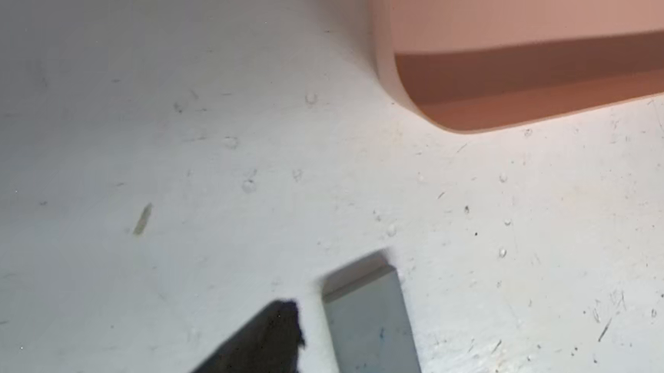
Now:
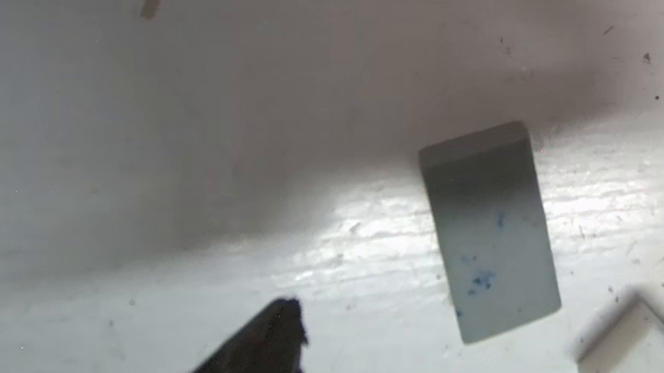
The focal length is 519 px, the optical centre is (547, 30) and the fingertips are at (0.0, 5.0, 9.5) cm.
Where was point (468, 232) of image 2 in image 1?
[359, 346]
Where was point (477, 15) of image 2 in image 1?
[357, 198]
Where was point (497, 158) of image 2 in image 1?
[377, 288]
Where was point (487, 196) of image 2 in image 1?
[371, 316]
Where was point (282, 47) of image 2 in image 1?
[229, 239]
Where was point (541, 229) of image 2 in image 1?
[409, 339]
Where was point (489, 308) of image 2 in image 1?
out of view
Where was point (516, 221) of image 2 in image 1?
[392, 332]
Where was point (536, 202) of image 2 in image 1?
[405, 320]
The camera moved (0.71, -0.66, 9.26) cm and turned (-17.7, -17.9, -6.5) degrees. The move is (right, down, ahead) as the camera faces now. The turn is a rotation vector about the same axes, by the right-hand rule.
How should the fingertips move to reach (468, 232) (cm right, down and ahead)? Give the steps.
In image 1: (359, 346)
Lens distortion: small, but non-square pixels can throw off triangulation
Depth ≈ 11.6 cm
Right of the camera ≈ -1.8 cm
Down from the camera ≈ 4.2 cm
From the fingertips = (right, down, depth) - fingertips = (-1.8, 4.2, 11.6) - (0.0, 5.0, 9.5) = (-1.8, -0.8, 2.1) cm
Would closing now pinch that exact spot? no
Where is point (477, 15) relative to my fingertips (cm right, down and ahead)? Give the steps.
In image 1: (357, 198)
Lens distortion: small
Corrected for the turn = (357, 198) rotated by (17.7, 17.9, 6.5) degrees = (525, 15)
Disparity in x = 525 - 477 = 48 px
Pixels from centre = 525 - 547 = -22 px
Depth = (focal length * move right - pixels from centre * move ahead) / disparity = (519 * 0.71 - (-22) * 9.26) / 48 = (368.49 - (-203.72)) / 48 = 572.21 / 48 = 11.9 cm
Right of the camera = (x - centre x) * depth / focal length = (477 - 547) * 11.9 / 519 = -1.6 cm
Down from the camera = (y - centre y) * depth / focal length = (15 - 30) * 11.9 / 519 = -0.3 cm
From the fingertips = (right, down, depth) - fingertips = (-1.6, -0.3, 11.9) - (0.0, 5.0, 9.5) = (-1.6, -5.3, 2.4) cm
Would closing now pinch that exact spot? no
